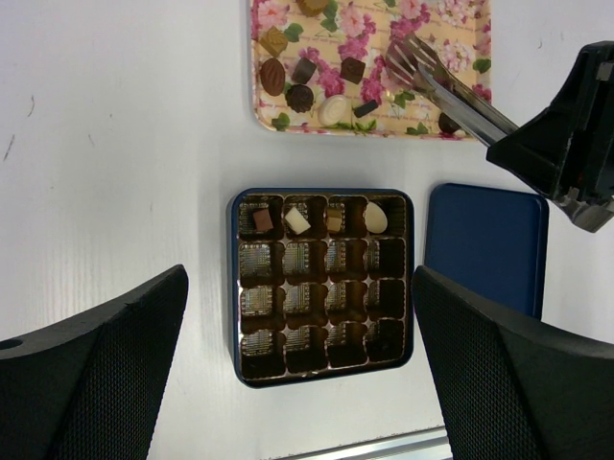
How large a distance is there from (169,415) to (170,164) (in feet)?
0.81

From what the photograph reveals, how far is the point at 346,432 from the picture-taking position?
16.94 inches

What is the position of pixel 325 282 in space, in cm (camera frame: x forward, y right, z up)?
(38.4, 1.8, -5.1)

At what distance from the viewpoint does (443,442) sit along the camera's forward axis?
1.550 feet

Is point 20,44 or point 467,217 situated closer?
point 20,44

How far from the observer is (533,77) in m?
0.50

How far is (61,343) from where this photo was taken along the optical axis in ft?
0.26

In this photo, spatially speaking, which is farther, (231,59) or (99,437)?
(231,59)

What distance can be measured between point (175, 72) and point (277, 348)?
0.29m

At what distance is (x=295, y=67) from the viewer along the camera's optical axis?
1.265ft

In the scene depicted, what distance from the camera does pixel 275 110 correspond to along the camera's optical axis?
1.278 feet

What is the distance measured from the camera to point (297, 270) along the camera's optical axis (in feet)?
1.29

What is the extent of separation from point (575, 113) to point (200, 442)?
42.6cm

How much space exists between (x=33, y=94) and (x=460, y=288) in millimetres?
381

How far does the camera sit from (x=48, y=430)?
7.1cm

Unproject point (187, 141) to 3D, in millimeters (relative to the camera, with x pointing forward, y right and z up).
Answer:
(366, -117, 88)

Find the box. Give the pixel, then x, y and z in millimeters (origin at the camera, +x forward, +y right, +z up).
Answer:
(321, 279), at (387, 14, -48)

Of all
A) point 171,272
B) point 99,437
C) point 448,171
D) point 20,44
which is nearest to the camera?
point 99,437
